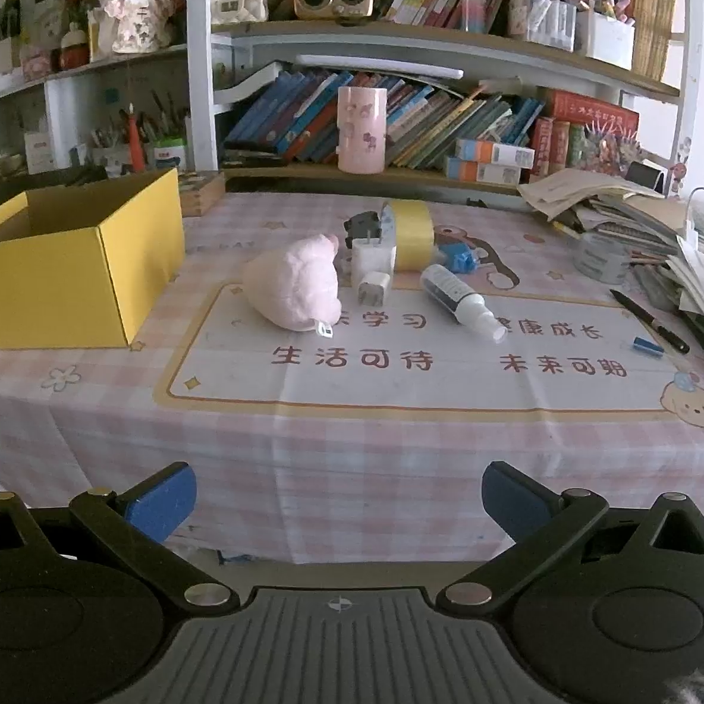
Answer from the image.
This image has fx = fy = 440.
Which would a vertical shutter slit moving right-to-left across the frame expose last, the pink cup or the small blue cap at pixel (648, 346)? the pink cup
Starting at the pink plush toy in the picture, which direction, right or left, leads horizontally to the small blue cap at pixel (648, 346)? right
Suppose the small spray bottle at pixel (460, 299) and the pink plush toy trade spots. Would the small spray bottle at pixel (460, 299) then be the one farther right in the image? no
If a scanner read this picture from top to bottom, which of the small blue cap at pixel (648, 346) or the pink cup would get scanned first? the pink cup
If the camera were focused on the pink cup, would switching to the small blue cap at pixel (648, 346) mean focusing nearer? yes
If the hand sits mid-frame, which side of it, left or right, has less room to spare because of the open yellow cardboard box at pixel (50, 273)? left
